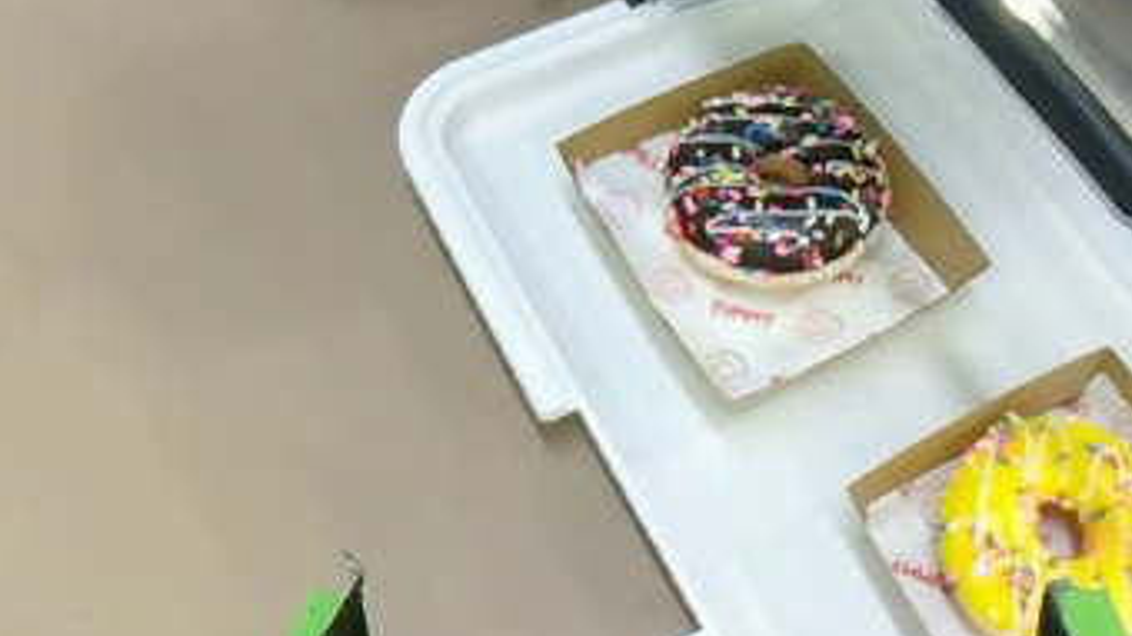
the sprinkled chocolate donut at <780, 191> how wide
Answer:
3.6 inches
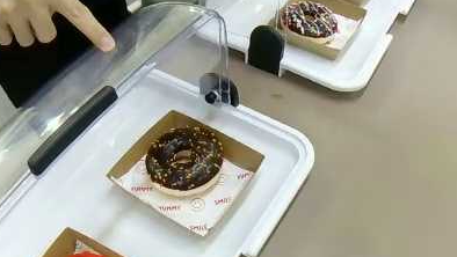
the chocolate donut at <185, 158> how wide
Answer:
3.5 inches
